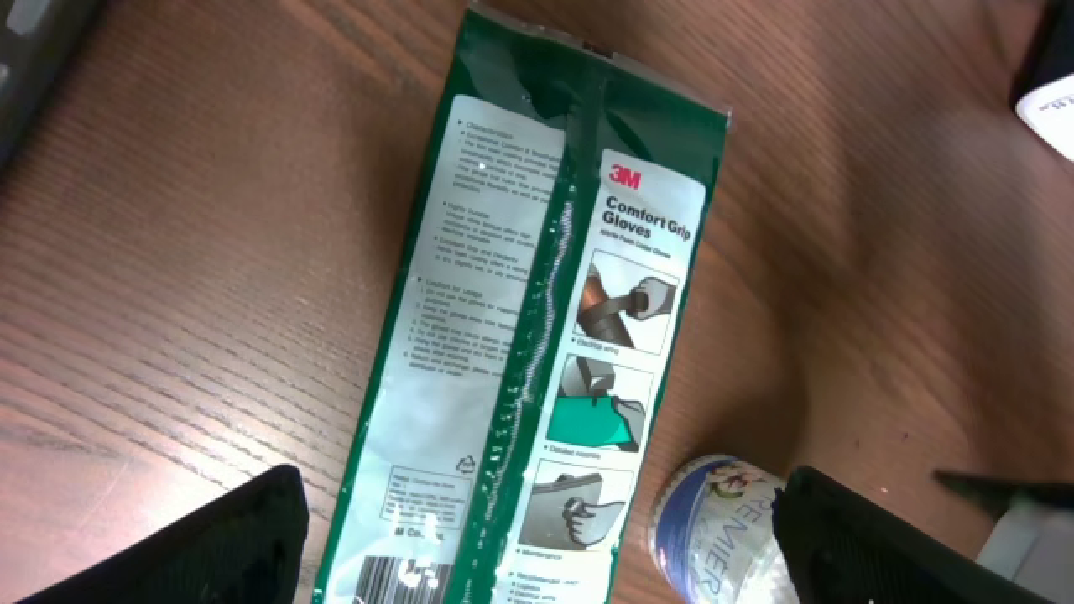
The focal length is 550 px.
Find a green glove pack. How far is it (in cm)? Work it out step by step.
Position in the image: (509, 418)
Edges: (392, 302), (665, 372)
Span in the image = √((665 - 392)² + (372 - 302)²) = 282 px
Actual span ≈ 13.1 cm
Distance = focal length · actual span / span in the image = 550 · 13.1 / 282 = 25.5 cm
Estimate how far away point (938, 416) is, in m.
0.34
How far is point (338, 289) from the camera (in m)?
0.23
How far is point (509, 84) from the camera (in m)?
0.24
